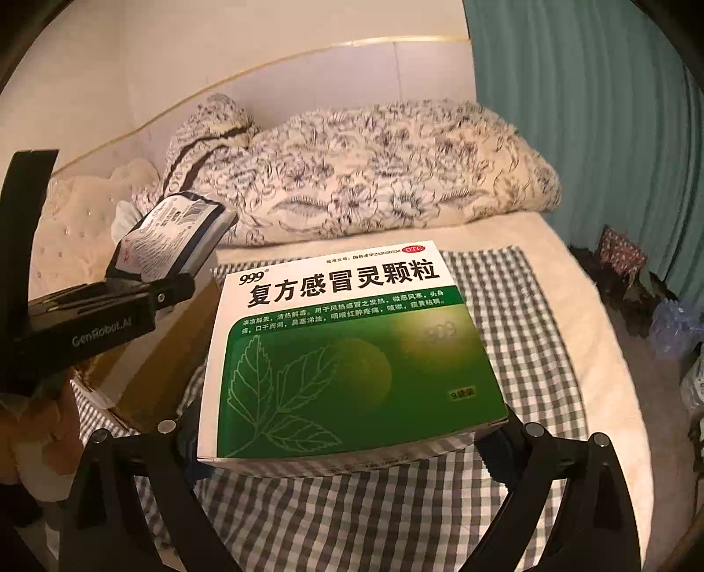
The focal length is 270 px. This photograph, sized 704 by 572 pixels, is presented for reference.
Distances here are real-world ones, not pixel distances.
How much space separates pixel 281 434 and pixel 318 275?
0.058 m

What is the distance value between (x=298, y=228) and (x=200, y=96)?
1.290m

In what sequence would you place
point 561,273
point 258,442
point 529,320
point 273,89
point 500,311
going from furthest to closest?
point 273,89, point 561,273, point 500,311, point 529,320, point 258,442

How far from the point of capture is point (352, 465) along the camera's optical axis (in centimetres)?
7.5

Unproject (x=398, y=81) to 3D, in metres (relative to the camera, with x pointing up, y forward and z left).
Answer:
(0.919, 0.885, -0.201)

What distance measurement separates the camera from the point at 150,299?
0.348 feet

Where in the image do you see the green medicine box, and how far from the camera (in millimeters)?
(352, 352), 81 millimeters

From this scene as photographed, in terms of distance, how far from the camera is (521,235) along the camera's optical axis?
488 mm

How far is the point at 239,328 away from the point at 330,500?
0.222 meters

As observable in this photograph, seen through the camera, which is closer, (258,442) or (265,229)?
(258,442)

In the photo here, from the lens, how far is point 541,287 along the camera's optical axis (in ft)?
1.185

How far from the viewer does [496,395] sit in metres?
0.067

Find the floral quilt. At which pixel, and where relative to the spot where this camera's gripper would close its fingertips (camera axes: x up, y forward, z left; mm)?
(396,176), offset (291, 408, -95)

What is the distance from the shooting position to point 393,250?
10.7cm

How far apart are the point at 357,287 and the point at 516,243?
0.504 metres

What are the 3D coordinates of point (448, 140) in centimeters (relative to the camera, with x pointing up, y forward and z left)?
(37.3, 54.7, -23.2)

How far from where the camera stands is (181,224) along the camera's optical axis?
7.35 inches

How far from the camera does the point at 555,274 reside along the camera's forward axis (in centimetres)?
37.5

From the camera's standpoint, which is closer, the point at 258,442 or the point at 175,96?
the point at 258,442
